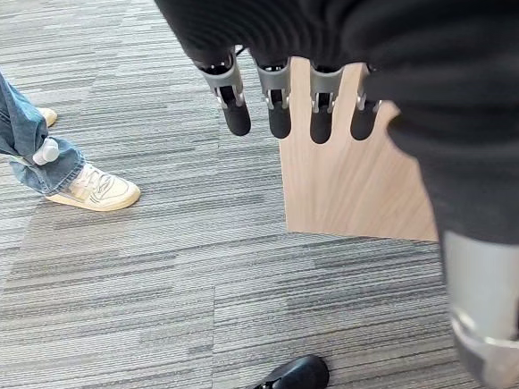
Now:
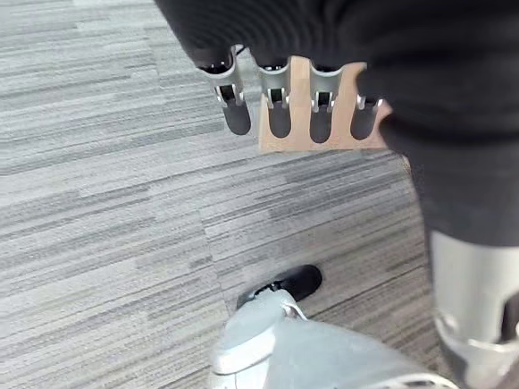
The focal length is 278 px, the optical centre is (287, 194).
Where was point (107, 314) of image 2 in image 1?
[98, 387]
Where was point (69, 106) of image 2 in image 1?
[137, 173]
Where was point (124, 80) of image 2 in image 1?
[189, 151]
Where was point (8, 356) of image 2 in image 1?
out of view
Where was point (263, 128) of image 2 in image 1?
[288, 208]
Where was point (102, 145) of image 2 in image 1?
[151, 209]
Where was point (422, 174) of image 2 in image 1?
on the gripper
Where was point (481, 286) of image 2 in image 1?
on the gripper
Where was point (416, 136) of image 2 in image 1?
on the gripper
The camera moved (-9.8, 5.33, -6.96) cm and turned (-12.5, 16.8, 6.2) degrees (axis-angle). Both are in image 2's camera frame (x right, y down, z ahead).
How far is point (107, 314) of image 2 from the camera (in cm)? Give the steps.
Match in image 1: (98, 387)
Lens distortion: small
Corrected for the turn = (98, 387) rotated by (12.5, -16.8, -6.2) degrees = (13, 369)
Shift in x = 13 - 107 = -94 px
Pixels from centre = 13 - 287 = -274 px
Depth = (focal length * move right - pixels from centre * move ahead) / shift = (278 * (-9.8) - (-274) * (-6.96)) / (-94) = (-2724.4 - 1907.04) / (-94) = -4631.44 / (-94) = 49.3 cm
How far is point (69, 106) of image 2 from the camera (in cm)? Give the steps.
Match in image 1: (137, 173)
Lens distortion: small
Corrected for the turn = (137, 173) rotated by (12.5, -16.8, -6.2) degrees = (-8, 123)
Shift in x = -8 - 69 = -77 px
Pixels from centre = -8 - 287 = -295 px
Depth = (focal length * move right - pixels from centre * move ahead) / shift = (278 * (-9.8) - (-295) * (-6.96)) / (-77) = (-2724.4 - 2053.2) / (-77) = -4777.6 / (-77) = 62.0 cm
